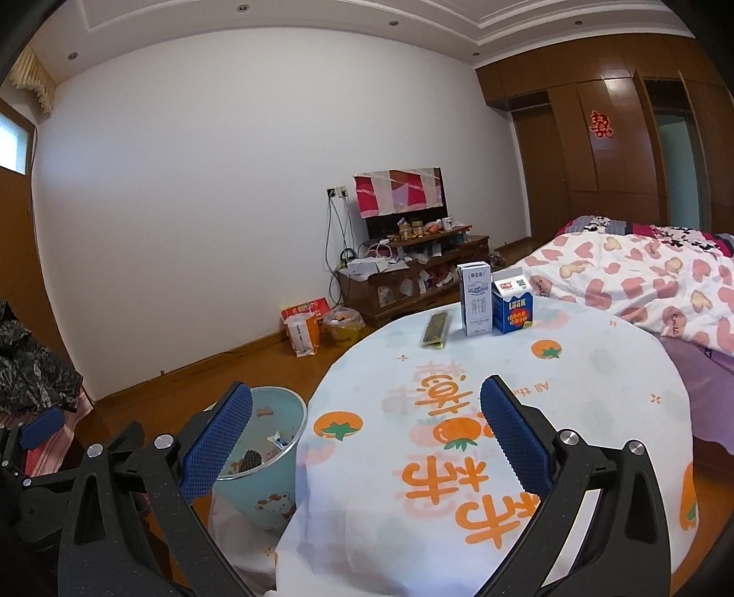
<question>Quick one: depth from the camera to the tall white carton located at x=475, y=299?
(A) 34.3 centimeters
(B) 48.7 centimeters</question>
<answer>B</answer>
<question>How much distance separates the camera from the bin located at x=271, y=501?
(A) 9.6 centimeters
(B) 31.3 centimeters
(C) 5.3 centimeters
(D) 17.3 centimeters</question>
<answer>B</answer>
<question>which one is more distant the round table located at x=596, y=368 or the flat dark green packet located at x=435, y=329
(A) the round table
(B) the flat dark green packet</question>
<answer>B</answer>
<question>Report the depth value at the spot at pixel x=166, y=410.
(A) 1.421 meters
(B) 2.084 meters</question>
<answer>A</answer>
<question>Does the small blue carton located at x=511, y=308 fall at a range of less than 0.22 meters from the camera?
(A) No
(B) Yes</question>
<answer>A</answer>
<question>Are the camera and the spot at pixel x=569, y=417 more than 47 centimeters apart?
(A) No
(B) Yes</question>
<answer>A</answer>
